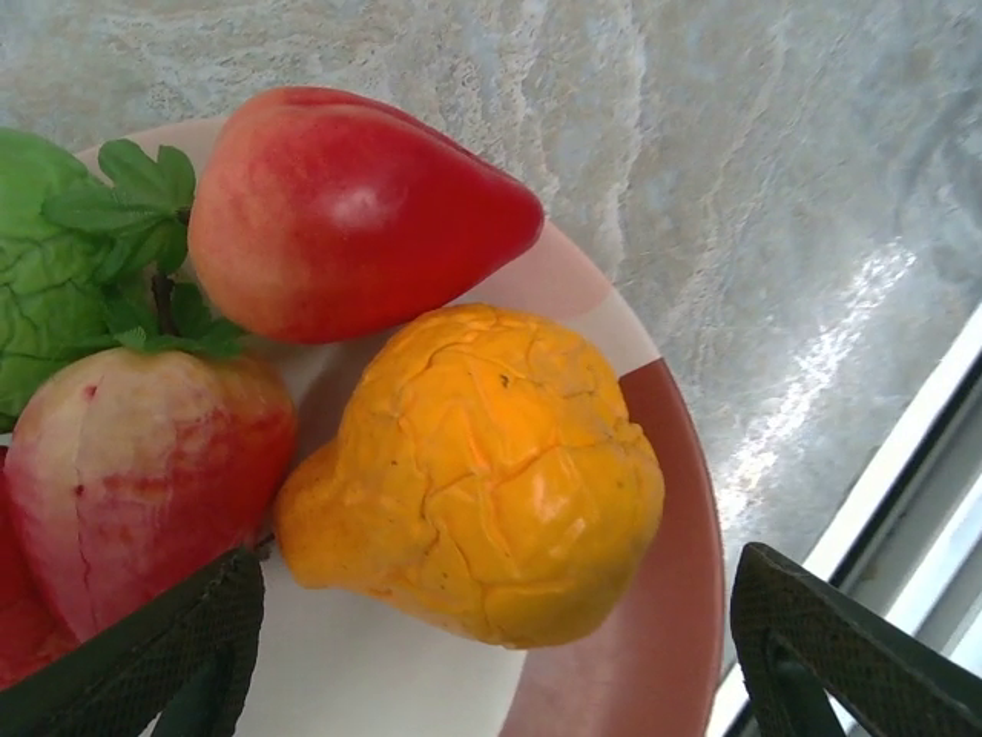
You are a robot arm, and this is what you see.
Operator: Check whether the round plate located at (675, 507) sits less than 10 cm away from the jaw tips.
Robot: Yes
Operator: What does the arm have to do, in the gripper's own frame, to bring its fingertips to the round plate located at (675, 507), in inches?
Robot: The gripper should go 1.9 in right, 1.2 in down and 2.1 in forward.
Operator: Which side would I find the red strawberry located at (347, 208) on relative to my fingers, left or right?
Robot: Left, that's it.
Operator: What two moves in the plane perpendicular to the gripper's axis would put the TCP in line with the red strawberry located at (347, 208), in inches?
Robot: Move 1.1 in left and 1.9 in up.
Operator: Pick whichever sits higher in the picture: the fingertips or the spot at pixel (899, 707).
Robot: The fingertips are higher in the picture.
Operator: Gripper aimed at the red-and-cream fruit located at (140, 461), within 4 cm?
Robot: No
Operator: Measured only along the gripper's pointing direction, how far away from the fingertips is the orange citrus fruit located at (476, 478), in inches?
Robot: Still 0.3 in.
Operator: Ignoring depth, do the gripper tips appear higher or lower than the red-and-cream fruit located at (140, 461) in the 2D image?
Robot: In the 2D image, the gripper tips appear lower than the red-and-cream fruit located at (140, 461).
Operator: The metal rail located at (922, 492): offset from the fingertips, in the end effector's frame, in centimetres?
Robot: In the end effector's own frame, reaching the metal rail located at (922, 492) takes a move of 11.2 cm right, 2.7 cm down and 5.5 cm forward.
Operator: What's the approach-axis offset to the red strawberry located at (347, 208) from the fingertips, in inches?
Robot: Still 1.6 in.
